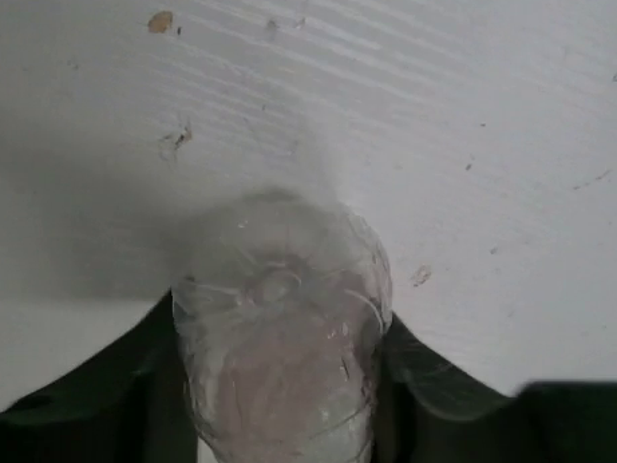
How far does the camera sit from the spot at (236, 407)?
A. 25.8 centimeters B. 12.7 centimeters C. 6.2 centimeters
B
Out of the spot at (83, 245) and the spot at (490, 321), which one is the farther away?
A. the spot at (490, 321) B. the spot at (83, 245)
A
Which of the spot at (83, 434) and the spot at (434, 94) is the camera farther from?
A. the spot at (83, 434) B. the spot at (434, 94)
B
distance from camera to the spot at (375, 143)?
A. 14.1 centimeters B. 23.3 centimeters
A
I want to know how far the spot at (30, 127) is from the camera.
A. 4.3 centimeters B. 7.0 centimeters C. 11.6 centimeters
C
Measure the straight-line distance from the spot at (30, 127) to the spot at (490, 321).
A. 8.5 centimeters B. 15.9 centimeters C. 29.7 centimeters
B
